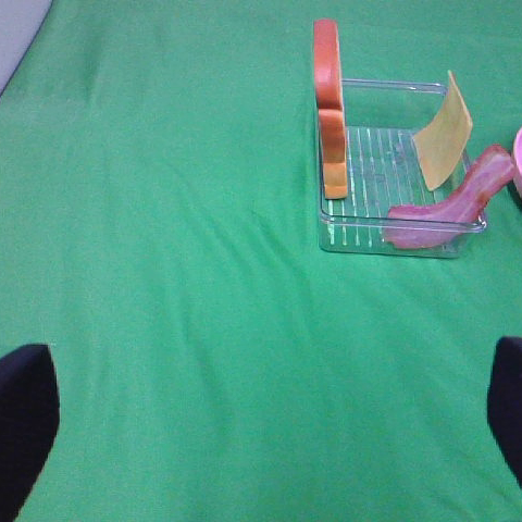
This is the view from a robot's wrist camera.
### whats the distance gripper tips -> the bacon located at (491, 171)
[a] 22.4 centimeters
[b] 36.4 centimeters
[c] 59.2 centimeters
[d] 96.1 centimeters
[b]

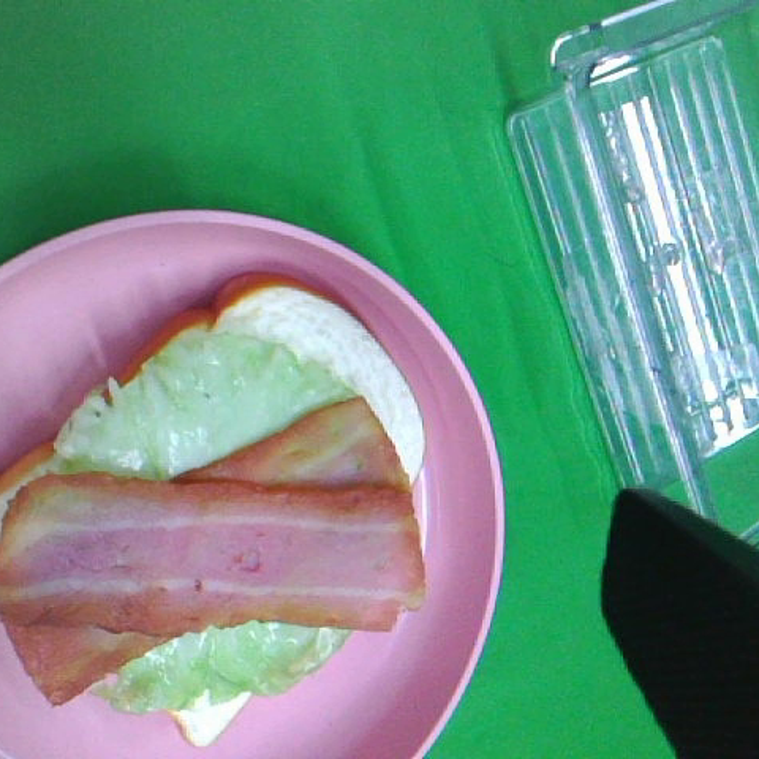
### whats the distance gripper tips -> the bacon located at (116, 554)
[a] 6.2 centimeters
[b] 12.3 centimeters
[b]

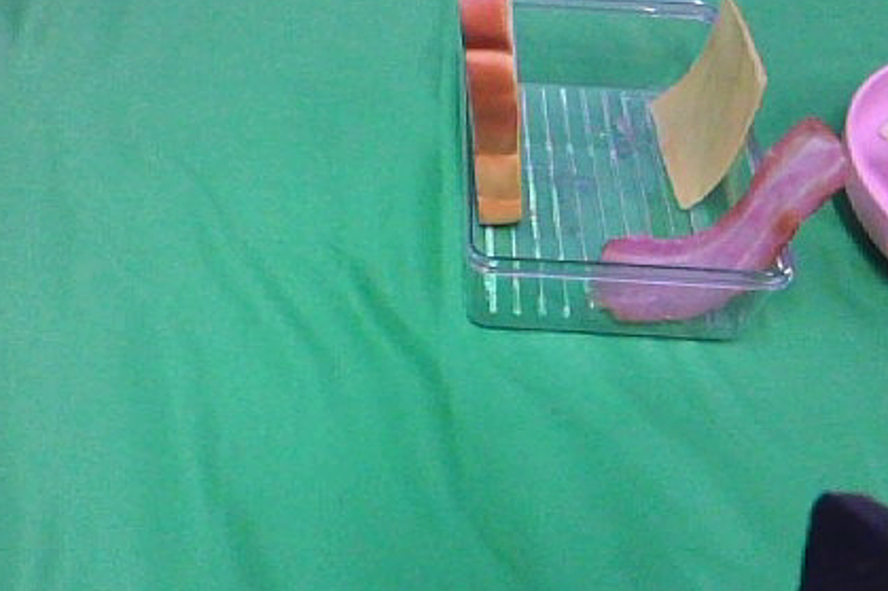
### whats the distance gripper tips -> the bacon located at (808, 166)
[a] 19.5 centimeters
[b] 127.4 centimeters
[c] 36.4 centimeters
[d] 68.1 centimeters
[c]

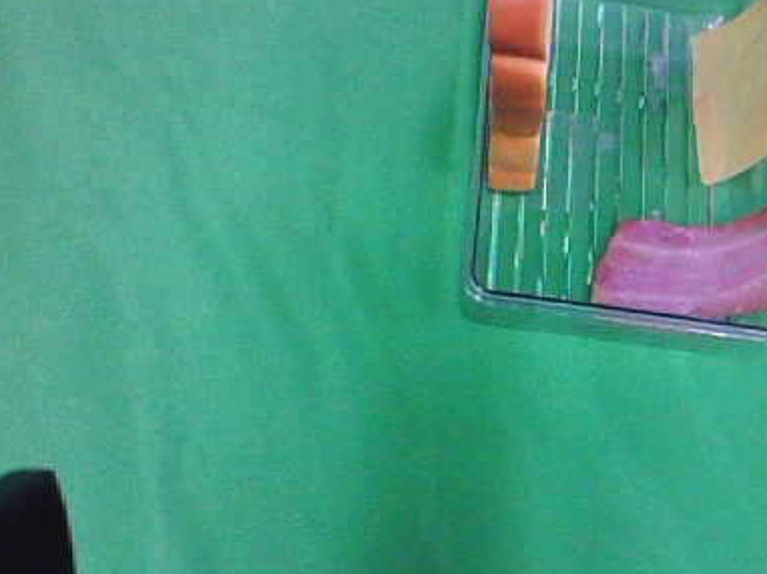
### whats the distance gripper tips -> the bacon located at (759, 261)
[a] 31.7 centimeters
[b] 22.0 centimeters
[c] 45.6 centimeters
[a]

